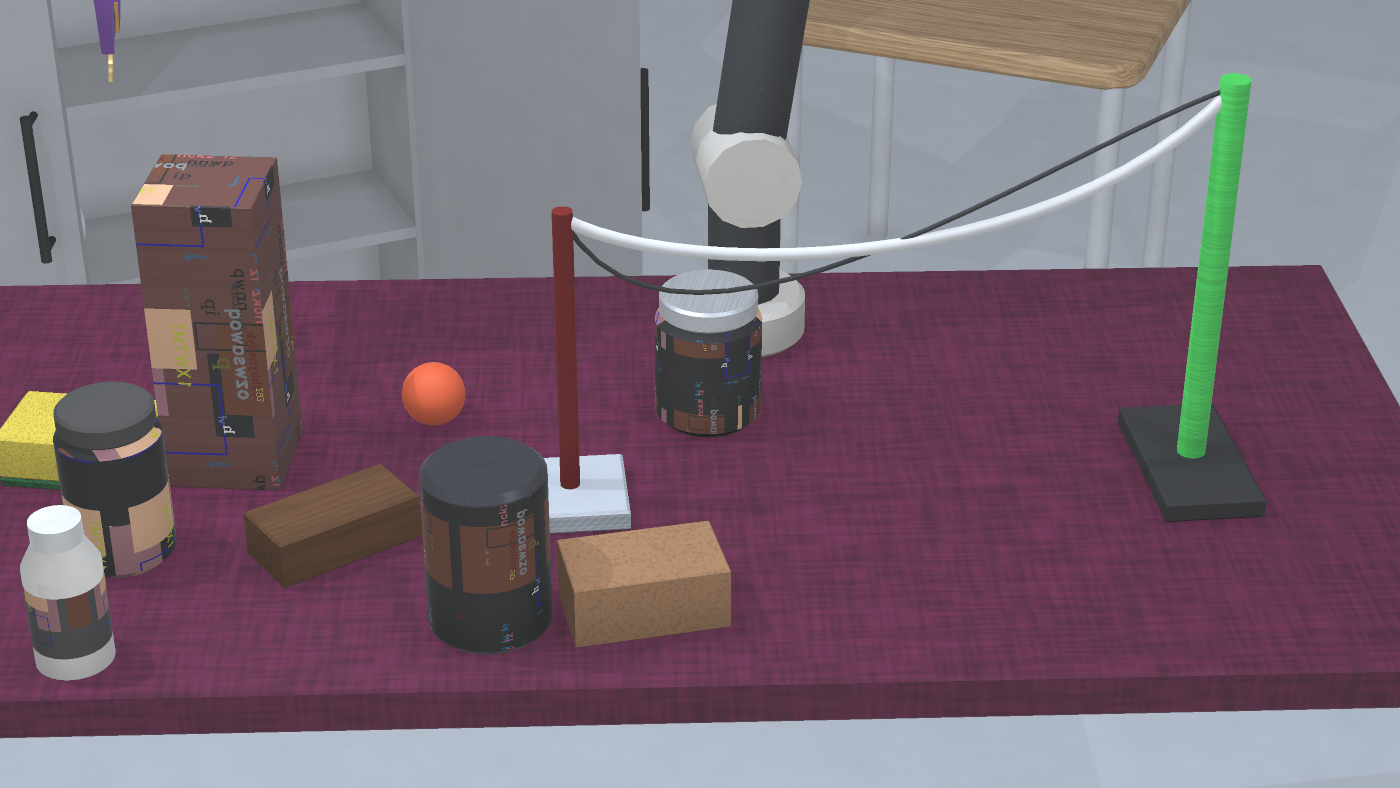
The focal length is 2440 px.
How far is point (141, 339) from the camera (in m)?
1.760
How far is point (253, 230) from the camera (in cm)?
148.9
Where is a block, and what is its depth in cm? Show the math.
Pixel: (332, 525)
Edges: (319, 486), (347, 563)
Size in the image = sqrt((347 - 319)^2 + (563 - 486)^2) = 82 px
Real size: about 5.3 cm
Depth = focal length * real size / size in the image = 2440 * 5.3 / 82 = 157.7 cm
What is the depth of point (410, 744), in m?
2.391
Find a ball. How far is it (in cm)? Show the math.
Pixel: (433, 393)
Edges: (433, 362), (433, 425)
Size in the image = 425 - 362 = 63 px
Real size: about 4.2 cm
Depth = focal length * real size / size in the image = 2440 * 4.2 / 63 = 162.7 cm
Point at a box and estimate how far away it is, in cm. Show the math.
Pixel: (643, 583)
Edges: (559, 594), (730, 572)
Size in the image = sqrt((730 - 559)^2 + (594 - 572)^2) = 172 px
Real size: about 10.3 cm
Depth = focal length * real size / size in the image = 2440 * 10.3 / 172 = 146.1 cm
